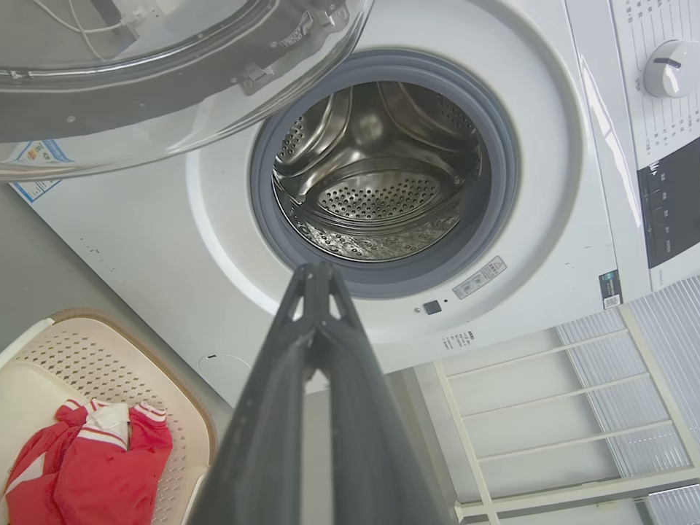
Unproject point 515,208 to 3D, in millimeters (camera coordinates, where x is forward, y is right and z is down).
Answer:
(477, 214, -71)

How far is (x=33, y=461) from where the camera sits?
382 millimetres

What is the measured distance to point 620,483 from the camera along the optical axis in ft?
5.514

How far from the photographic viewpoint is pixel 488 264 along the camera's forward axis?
528mm

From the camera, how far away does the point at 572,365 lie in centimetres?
184.3

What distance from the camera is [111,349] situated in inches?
17.39

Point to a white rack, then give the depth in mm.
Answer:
[552,407], 1855 mm

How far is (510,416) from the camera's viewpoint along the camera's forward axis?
192.3 cm

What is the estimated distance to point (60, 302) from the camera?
499mm

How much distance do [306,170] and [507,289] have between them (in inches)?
20.64

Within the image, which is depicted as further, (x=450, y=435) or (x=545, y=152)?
(x=450, y=435)

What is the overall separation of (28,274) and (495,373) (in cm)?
202.1

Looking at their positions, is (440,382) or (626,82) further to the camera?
(440,382)

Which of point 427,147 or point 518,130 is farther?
point 427,147

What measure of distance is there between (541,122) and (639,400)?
187.4 centimetres

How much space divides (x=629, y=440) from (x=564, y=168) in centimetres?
186.8

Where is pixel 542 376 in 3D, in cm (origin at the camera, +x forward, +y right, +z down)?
(188.7, 97.3, 57.9)

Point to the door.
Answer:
(78, 81)

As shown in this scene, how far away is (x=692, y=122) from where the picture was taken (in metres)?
0.418
